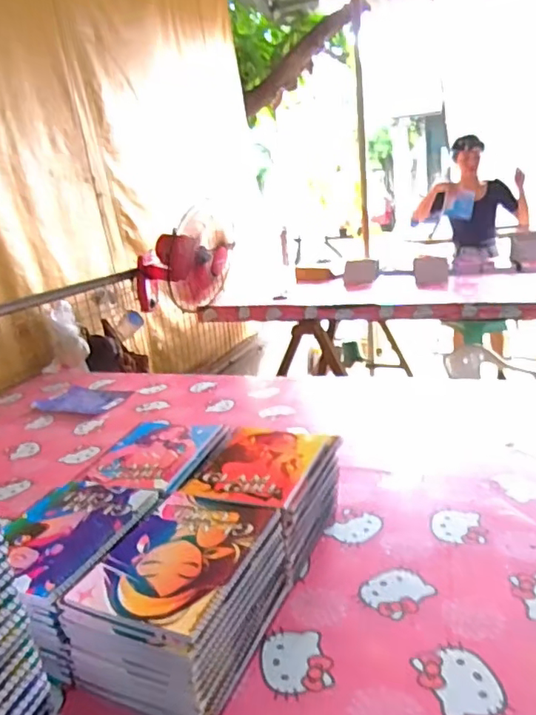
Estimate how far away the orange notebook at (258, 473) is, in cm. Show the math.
Opposite edges: (180, 489), (337, 437)
Actual size ~ 23.4 cm
Size in pixels = sqrt((337 - 180)**2 + (489 - 437)**2) = 165 px
Focal length ~ 540 px
Depth = focal length * actual size / size in pixels = 540 * 23.4 / 165 = 76.6 cm
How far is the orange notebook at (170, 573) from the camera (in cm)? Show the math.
Opposite edges: (63, 602), (277, 516)
Actual size ~ 25.0 cm
Size in pixels = sqrt((277 - 63)**2 + (602 - 516)**2) = 231 px
Depth = focal length * actual size / size in pixels = 540 * 25.0 / 231 = 58.4 cm
